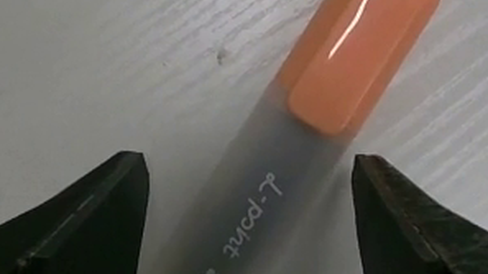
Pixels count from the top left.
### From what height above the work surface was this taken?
It's 15.9 centimeters up.

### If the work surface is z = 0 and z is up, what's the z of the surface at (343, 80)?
It's 1.6 centimeters up.

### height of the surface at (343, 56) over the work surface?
Its height is 1.6 centimeters.

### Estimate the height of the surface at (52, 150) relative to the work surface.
It's 0.0 centimeters up.

